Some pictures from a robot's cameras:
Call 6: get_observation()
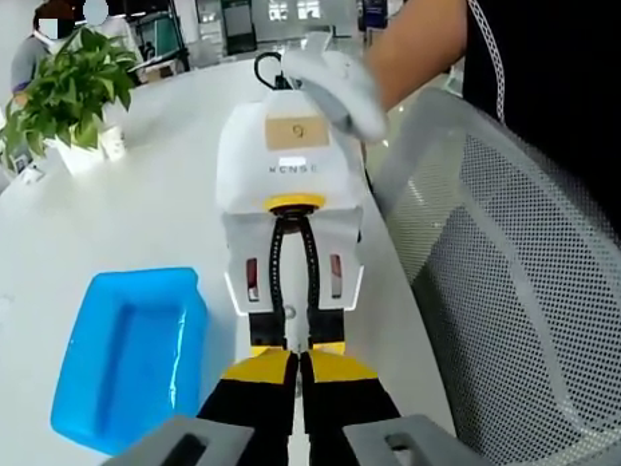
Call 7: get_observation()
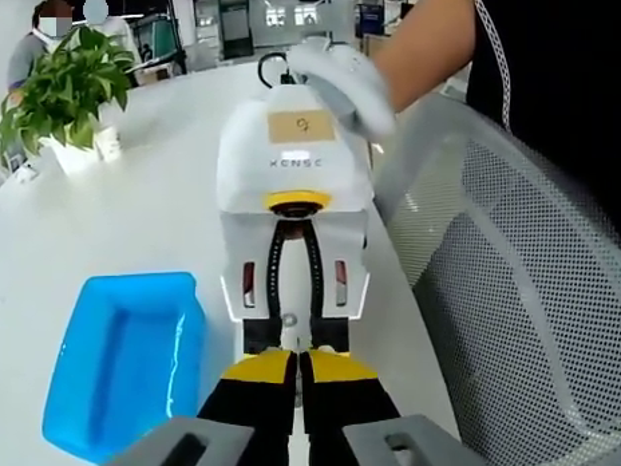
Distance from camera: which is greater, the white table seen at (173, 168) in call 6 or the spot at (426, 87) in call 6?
white table seen at (173, 168) in call 6
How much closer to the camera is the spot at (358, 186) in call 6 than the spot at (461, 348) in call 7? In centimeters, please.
9.8
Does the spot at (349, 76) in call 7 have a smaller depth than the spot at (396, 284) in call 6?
yes
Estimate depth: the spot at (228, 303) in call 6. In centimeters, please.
26.1
